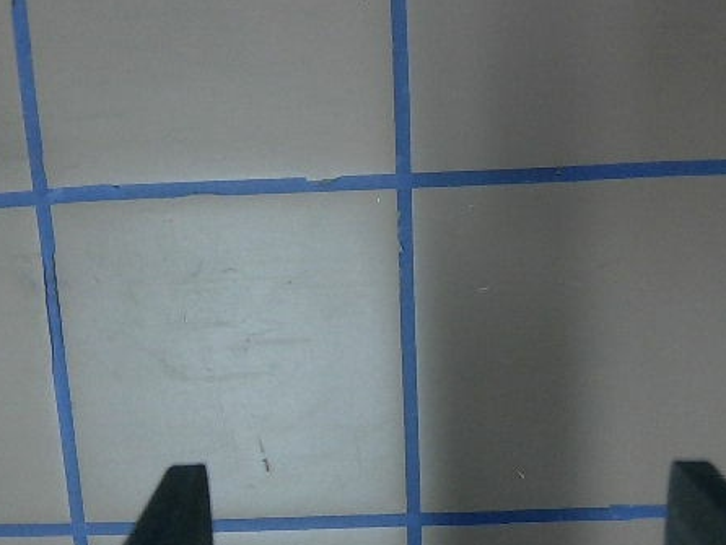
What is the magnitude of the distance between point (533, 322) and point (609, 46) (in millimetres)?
182

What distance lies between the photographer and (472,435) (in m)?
0.519

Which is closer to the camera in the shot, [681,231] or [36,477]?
[681,231]

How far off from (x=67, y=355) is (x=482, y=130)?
0.317 metres

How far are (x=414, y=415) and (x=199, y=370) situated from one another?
150 millimetres

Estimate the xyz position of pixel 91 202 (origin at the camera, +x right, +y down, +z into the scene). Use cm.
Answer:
(-17.8, -4.6, 50.6)

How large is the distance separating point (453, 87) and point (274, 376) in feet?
0.738

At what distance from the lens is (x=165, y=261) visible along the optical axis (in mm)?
510

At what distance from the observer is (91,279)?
514 mm

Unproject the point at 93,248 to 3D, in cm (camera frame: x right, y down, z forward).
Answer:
(-17.9, -1.6, 51.1)

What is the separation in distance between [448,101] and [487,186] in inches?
2.34

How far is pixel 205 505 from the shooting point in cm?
14.1

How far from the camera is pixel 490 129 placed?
48.7 cm

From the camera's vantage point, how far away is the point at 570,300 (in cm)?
50.2

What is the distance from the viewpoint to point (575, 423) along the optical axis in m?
0.515

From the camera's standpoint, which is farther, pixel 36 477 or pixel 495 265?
pixel 36 477

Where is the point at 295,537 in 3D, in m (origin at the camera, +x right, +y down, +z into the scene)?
(-0.048, 0.188, 0.537)

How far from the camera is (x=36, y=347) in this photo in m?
0.523

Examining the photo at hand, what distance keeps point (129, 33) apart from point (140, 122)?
0.182ft

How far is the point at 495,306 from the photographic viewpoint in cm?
50.5

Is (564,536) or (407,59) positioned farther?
(564,536)
